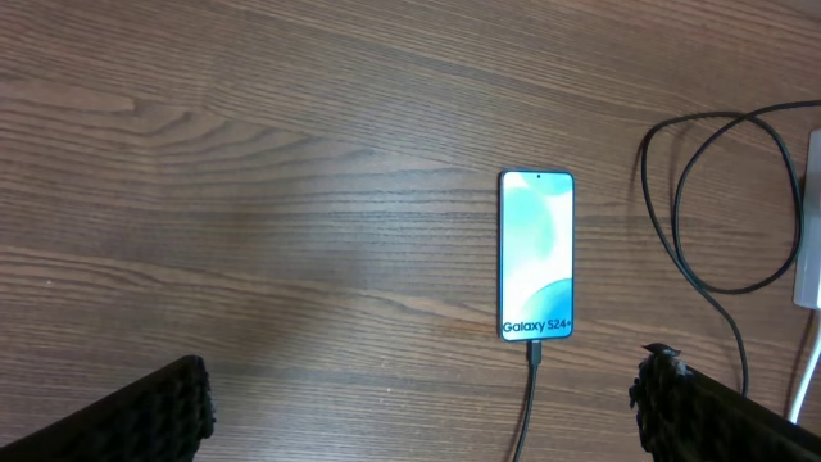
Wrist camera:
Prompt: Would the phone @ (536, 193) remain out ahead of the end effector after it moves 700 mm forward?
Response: No

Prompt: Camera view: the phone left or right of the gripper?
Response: Right

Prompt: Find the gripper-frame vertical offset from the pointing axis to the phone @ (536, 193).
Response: 66 mm down

